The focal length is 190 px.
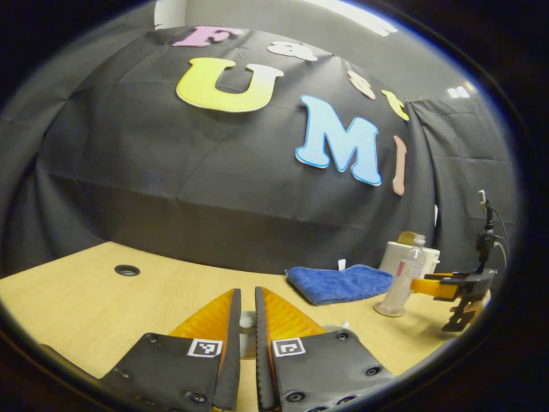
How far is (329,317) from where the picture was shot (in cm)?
30.2

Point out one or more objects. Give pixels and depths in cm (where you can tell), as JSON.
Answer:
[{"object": "bottle", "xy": [405, 278]}, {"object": "wooden table", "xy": [107, 303], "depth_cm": 15.2}, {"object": "white teapot lid", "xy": [246, 324], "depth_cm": 8.0}]

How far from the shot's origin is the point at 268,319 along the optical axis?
8.4 cm

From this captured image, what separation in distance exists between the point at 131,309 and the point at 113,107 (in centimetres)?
66.6

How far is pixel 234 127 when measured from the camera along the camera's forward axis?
0.492 m

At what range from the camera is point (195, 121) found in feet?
1.472

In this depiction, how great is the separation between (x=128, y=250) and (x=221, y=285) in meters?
0.310

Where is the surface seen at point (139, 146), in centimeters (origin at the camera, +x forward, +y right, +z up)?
(39.2, -37.5, 20.0)

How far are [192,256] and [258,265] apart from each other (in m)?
0.198

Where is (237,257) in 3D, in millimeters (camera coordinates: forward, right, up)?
(501, -104, -171)

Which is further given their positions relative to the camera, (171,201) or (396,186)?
(396,186)

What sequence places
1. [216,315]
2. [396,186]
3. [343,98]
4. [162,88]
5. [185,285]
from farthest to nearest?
[396,186] → [343,98] → [162,88] → [185,285] → [216,315]

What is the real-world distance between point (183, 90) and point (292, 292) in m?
0.748

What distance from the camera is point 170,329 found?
0.168 metres

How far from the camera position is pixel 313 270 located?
1.709 feet

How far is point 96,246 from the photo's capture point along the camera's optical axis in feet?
1.066

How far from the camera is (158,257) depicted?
16.80 inches

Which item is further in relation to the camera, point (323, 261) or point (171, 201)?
point (323, 261)
